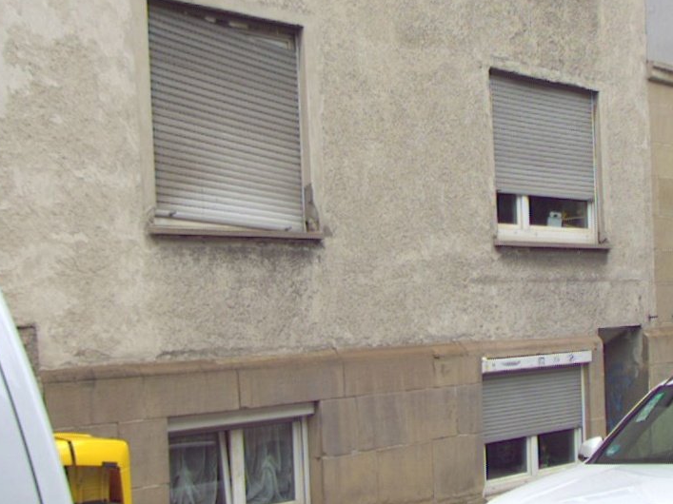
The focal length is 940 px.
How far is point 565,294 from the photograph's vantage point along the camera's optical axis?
10034 millimetres

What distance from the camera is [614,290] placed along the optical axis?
10.7 m

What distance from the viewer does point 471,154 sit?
30.4 ft

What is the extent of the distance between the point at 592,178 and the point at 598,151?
1.02 feet

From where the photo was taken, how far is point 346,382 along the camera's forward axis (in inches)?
310

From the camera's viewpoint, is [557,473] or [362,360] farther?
[362,360]

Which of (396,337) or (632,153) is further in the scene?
(632,153)

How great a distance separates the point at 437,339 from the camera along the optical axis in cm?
879

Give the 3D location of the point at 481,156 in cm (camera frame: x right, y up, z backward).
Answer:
(143, 88, -936)

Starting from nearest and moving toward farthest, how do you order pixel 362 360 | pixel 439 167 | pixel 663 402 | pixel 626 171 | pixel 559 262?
pixel 663 402 < pixel 362 360 < pixel 439 167 < pixel 559 262 < pixel 626 171

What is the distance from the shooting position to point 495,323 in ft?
30.6

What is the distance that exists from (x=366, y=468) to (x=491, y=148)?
338 cm

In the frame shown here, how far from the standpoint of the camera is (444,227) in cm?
895

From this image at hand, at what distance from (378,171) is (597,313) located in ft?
11.3

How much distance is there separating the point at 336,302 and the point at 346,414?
0.90 metres

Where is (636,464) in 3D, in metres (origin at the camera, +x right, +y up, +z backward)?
(1.50, -1.01, -4.63)

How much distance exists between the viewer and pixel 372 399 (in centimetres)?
804

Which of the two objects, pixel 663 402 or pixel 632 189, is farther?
pixel 632 189

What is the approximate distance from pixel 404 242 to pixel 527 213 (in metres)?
1.99

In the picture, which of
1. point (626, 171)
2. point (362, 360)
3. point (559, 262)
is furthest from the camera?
point (626, 171)

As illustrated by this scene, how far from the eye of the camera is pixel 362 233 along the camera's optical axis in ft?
27.0

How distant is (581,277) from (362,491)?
381 centimetres

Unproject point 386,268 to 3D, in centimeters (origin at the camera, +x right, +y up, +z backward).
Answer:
(47, -15, -846)
